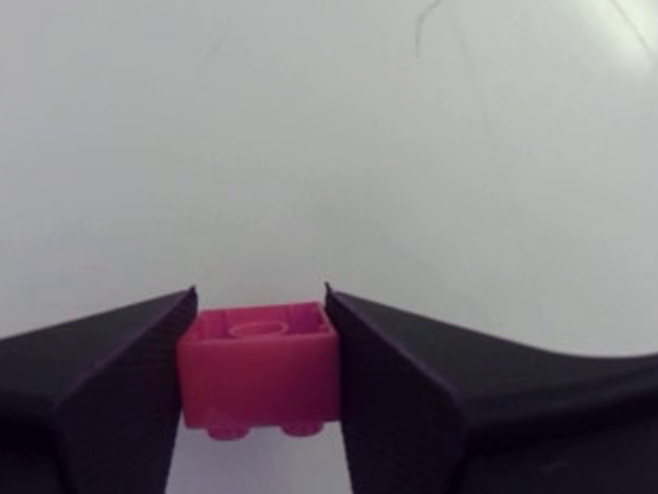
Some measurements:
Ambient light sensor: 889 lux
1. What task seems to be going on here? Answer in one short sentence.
The gripper seems to be picking up or placing a toy brick.
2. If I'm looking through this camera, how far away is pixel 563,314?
134 millimetres
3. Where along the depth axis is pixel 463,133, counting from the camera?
132 millimetres
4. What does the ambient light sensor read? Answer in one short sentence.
The ambient light sensor reads 889 lux.
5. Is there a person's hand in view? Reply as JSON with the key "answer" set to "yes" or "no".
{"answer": "no"}
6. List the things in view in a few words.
Pinkish-red toy brick, black gripper fingers, pale surface
